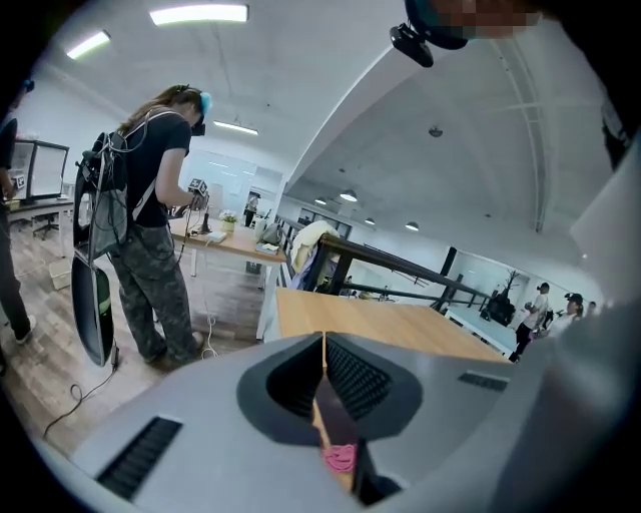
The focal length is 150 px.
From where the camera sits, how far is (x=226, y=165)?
3.730 metres

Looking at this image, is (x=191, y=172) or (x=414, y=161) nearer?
(x=414, y=161)

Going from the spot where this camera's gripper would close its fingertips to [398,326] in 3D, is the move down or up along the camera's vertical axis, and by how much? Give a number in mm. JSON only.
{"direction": "down", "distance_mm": 250}

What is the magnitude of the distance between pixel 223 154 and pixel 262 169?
130.3 centimetres

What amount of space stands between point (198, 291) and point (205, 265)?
2.358 ft

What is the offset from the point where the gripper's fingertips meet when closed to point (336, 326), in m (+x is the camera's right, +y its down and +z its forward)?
(0.043, 0.175, 0.365)

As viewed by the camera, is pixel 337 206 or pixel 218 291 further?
pixel 337 206

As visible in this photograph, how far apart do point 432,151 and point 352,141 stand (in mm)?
1829

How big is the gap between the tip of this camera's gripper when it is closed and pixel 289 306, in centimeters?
42.4

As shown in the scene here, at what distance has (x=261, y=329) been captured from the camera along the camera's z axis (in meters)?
1.137

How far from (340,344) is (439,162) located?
4.095 metres

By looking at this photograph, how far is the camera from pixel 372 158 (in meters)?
3.456

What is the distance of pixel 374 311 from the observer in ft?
2.232

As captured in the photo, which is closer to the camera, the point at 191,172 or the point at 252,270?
the point at 252,270

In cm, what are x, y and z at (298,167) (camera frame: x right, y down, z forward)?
(-46.2, -192.7, 293.7)

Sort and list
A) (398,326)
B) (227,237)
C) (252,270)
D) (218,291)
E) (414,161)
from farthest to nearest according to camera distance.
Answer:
(414,161) → (252,270) → (218,291) → (227,237) → (398,326)

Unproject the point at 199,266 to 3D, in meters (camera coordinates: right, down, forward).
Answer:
(-1.764, 0.122, 1.864)

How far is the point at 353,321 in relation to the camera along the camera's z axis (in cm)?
53.8

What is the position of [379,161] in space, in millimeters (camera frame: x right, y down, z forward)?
(1548, -2542, 3461)

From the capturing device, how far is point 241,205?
4.286 metres

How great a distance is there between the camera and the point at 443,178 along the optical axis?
9.402ft

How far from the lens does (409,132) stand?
6.988 feet

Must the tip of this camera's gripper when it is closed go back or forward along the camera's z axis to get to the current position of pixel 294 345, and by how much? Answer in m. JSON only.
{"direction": "back", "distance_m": 0.022}

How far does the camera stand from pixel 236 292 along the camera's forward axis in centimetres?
168.6

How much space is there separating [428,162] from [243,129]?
446.8 centimetres

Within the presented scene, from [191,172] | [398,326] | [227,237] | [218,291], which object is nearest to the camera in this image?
[398,326]

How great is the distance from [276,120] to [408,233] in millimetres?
6041
